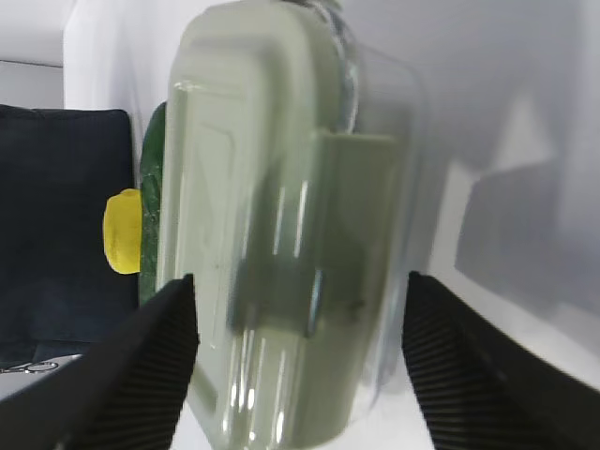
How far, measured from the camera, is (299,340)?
113 mm

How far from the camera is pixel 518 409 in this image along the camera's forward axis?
64 mm

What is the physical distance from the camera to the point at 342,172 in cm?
10.5

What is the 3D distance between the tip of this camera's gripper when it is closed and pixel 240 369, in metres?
0.025

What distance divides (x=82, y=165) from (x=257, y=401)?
1.173 feet

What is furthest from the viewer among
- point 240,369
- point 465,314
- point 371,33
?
point 371,33

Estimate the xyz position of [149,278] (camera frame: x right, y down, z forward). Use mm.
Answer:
(-90, 42, 273)

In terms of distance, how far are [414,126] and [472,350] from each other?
0.271ft

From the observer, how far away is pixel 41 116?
0.426m

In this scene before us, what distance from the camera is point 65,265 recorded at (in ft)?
1.286

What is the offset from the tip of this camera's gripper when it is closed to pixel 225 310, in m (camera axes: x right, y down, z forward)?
(-0.021, 0.004, 0.010)

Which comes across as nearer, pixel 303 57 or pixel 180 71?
pixel 303 57

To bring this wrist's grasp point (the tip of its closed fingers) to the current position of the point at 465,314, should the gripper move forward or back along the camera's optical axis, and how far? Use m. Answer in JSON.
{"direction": "back", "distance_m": 0.027}

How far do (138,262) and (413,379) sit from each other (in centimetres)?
30.0

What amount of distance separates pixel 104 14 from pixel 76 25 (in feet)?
0.747

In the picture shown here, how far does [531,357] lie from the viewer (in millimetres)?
79

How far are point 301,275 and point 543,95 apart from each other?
0.072 metres

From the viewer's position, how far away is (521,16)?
11.5 cm

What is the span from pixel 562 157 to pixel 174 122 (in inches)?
4.78

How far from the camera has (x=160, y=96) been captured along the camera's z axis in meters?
0.373

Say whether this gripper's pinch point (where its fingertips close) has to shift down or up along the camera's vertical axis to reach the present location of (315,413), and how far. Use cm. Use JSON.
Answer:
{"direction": "down", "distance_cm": 2.8}

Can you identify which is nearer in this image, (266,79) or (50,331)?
(266,79)

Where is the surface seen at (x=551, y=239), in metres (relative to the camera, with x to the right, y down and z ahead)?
(0.059, 0.008, 0.110)

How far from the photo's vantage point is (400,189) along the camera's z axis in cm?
15.3

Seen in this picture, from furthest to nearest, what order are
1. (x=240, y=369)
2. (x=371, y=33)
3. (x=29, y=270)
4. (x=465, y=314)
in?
(x=29, y=270), (x=371, y=33), (x=240, y=369), (x=465, y=314)

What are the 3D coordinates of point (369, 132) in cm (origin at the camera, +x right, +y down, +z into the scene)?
(2.4, -2.7, 16.5)
